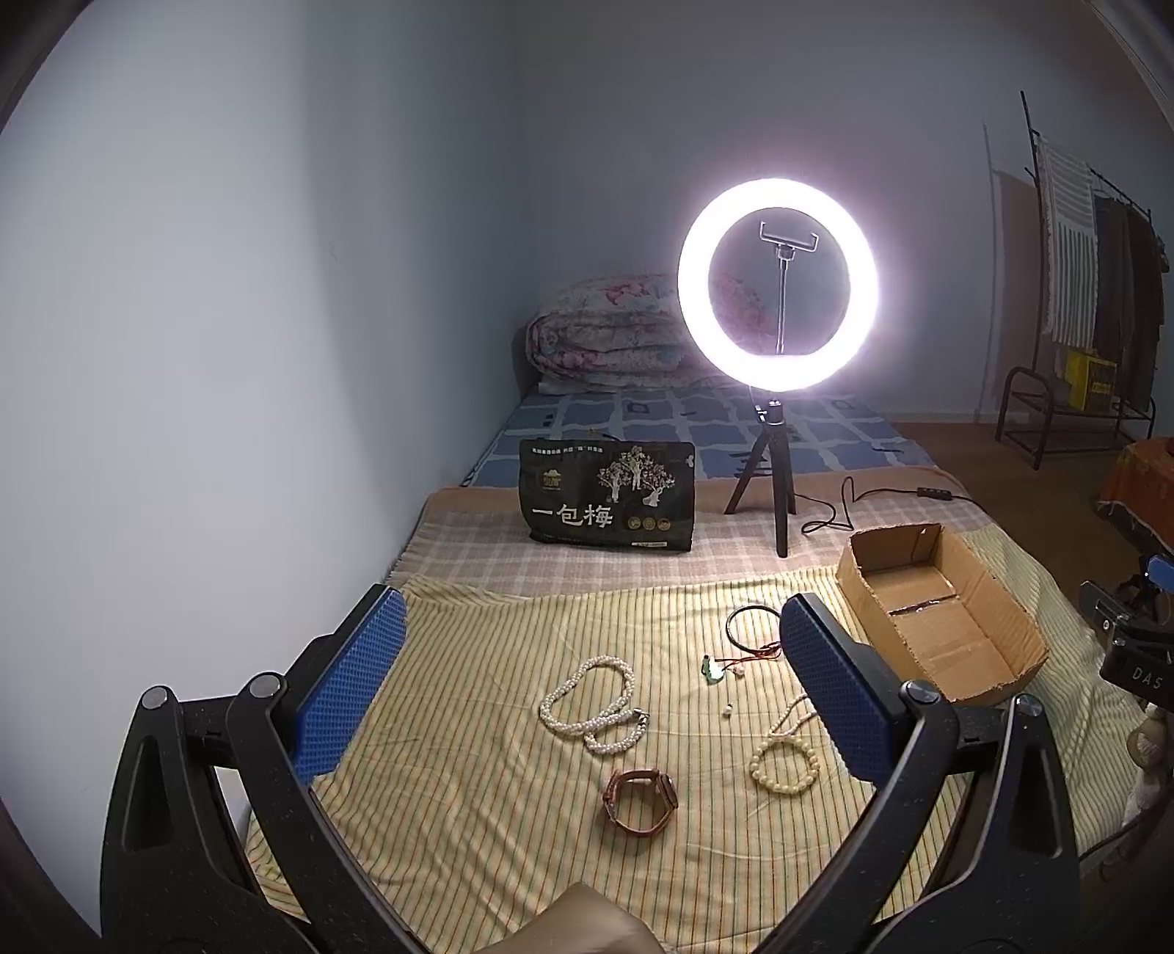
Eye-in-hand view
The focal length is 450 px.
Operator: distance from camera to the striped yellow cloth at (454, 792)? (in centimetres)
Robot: 29.7
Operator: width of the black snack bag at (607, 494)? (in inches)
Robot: 5.8
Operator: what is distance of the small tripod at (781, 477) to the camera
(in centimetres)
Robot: 56.8
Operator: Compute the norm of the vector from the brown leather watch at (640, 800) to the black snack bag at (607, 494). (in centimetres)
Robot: 38.5
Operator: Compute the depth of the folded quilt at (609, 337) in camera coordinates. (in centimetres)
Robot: 126.6
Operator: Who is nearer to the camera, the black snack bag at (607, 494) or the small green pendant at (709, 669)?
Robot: small green pendant
